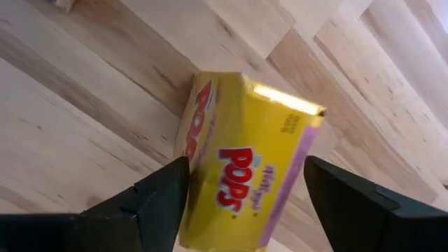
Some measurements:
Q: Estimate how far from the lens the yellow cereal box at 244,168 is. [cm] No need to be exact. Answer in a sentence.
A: From where the picture was taken, the yellow cereal box at 244,168 is about 8 cm away.
